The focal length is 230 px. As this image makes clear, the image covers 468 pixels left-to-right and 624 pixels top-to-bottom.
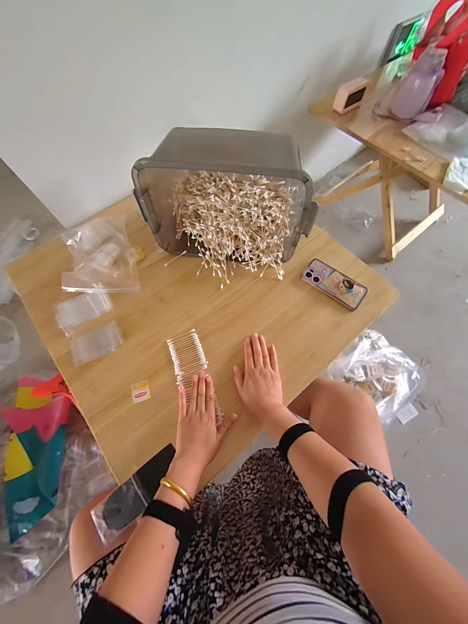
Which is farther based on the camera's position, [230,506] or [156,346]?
[230,506]

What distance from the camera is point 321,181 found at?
61.40 inches

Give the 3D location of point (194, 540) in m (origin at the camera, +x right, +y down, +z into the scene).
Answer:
(-0.082, 0.476, 0.474)

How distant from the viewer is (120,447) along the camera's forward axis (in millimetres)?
470

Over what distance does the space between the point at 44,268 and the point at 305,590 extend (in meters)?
0.880

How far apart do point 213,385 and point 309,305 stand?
0.308 meters

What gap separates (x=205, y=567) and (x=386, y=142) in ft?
4.480

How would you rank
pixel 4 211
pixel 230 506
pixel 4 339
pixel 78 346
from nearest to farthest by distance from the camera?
pixel 78 346 → pixel 230 506 → pixel 4 339 → pixel 4 211

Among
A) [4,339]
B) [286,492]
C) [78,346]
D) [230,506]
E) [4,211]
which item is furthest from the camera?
[4,211]

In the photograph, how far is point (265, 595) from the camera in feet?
1.106

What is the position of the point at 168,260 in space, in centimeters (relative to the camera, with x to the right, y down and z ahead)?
(-18.2, -14.3, 63.5)

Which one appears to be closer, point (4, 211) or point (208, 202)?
point (208, 202)

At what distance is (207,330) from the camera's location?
0.564 m

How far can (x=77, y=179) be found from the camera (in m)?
0.644

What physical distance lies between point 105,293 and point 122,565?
51.4cm

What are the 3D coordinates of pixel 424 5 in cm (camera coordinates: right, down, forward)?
(92.6, -148.7, 110.3)

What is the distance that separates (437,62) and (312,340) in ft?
3.545

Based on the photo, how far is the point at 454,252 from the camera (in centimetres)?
133.8

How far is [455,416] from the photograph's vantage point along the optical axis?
98.1 centimetres

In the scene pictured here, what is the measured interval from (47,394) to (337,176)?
1.986m

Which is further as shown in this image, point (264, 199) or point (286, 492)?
point (264, 199)

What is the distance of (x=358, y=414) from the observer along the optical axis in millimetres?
461

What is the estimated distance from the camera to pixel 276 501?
2.073ft
